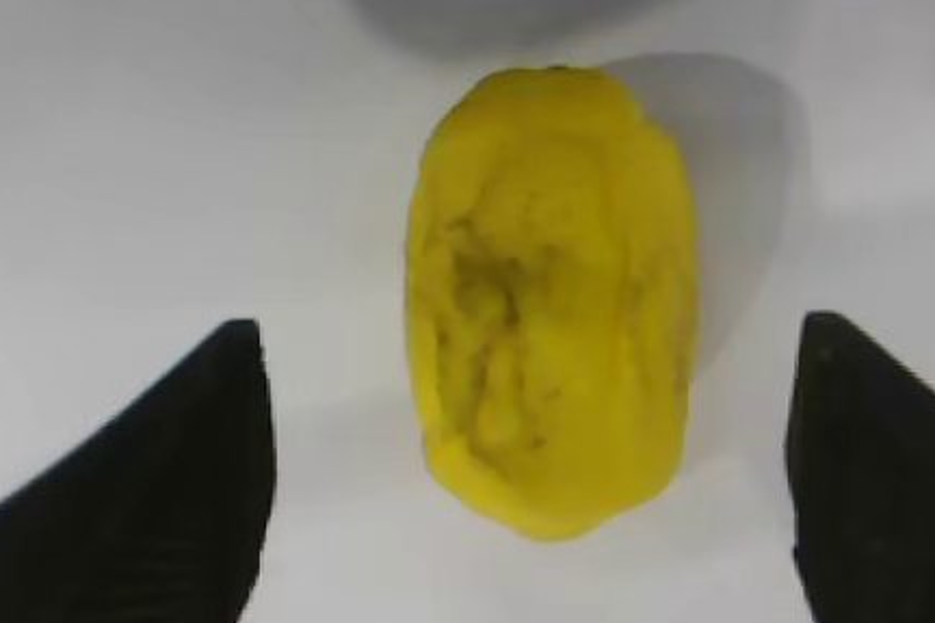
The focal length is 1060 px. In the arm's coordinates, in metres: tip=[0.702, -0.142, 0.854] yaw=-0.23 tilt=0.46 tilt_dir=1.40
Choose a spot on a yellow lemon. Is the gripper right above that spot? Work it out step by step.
Yellow lemon: at (552, 254)
Going straight down, the gripper lands at: (525, 359)
Error right in the picture ≈ 0.004 m
Error up in the picture ≈ 0.014 m
Picture right, in the arm's axes = (cos(yaw), sin(yaw)) = (cos(-0.23), sin(-0.23)) = (0.974, -0.228)
Picture up, in the arm's axes = (-sin(yaw), cos(yaw)) = (0.228, 0.974)
Move = error right × picture right + error up × picture up = 0.004 × (0.974, -0.228) + 0.014 × (0.228, 0.974) = (0.007, 0.013) m
Goal = tip + move = (0.702, -0.142) + (0.007, 0.013) = (0.709, -0.129) m
Length of the move = √(0.007² + 0.013²) = 0.015 m
Lined up (within 0.02 m)? 0.015 < 0.02, so yes
